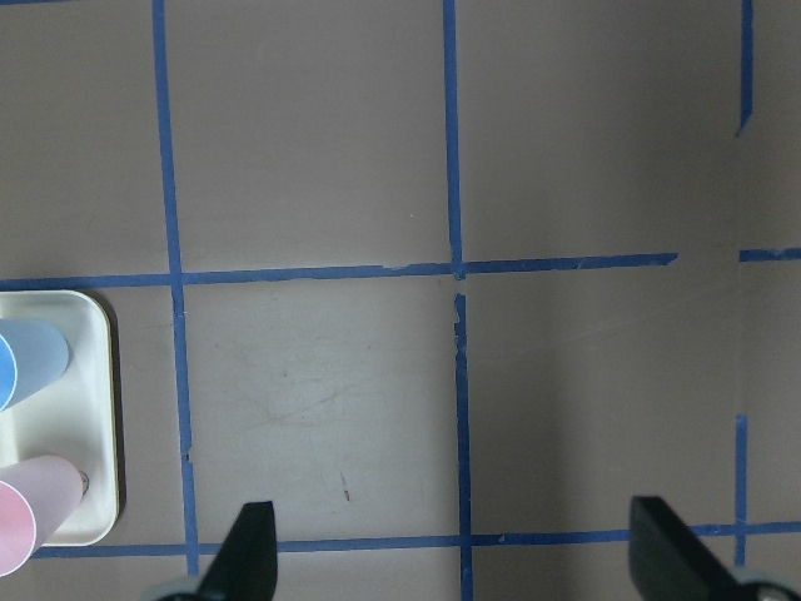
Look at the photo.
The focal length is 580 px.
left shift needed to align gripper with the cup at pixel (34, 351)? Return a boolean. true
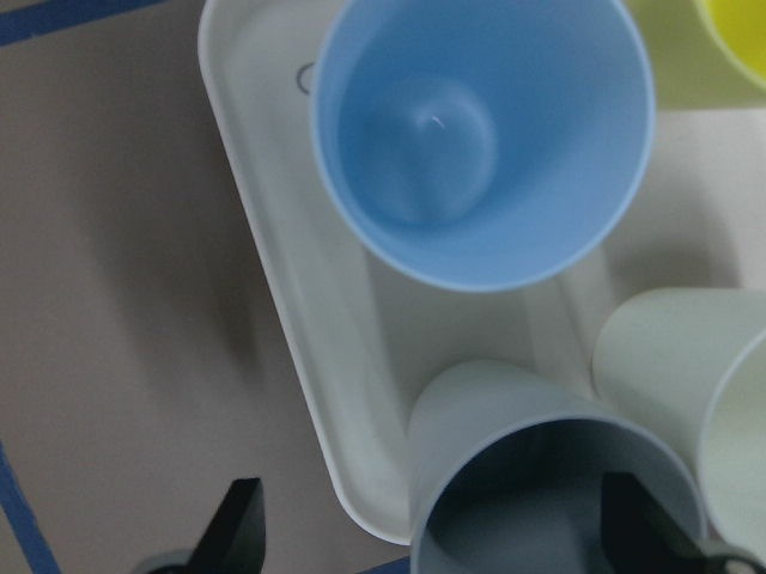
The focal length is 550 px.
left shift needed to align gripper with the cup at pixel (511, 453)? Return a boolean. false
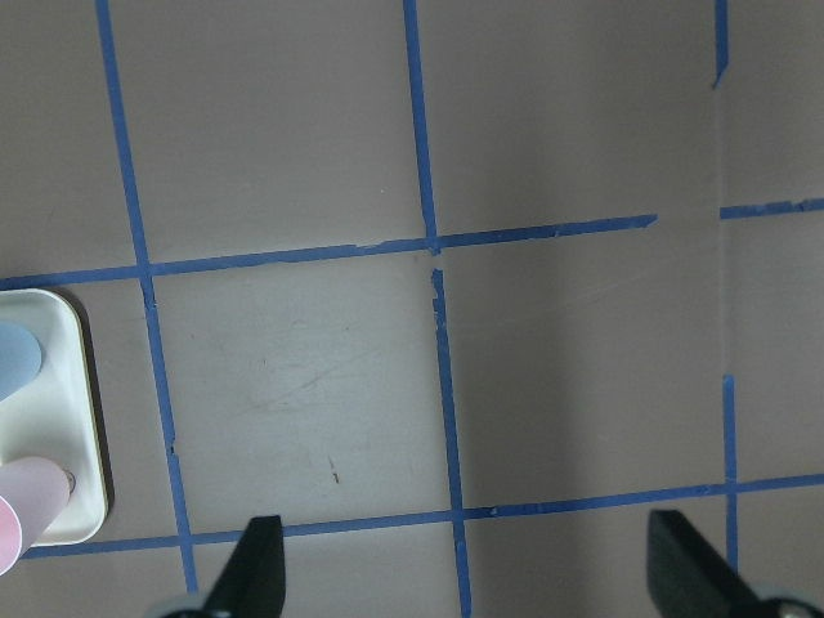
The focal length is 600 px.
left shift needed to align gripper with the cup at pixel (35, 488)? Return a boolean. true
